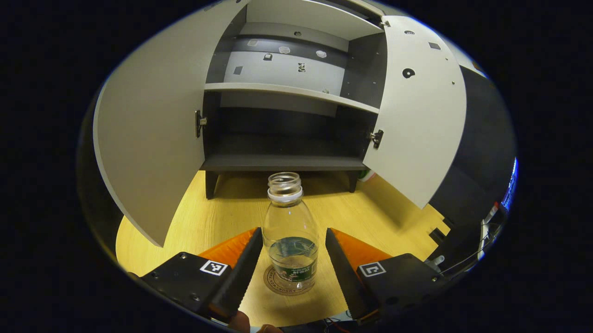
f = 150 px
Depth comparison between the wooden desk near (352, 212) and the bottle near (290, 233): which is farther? The wooden desk is farther.
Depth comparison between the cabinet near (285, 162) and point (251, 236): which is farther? The cabinet near (285, 162) is farther.
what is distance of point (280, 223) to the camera About 12.3 cm from the camera.
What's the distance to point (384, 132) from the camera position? Looks like 32.7 cm.
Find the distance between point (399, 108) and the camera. It's 27.4 cm away.
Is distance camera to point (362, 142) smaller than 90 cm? Yes.
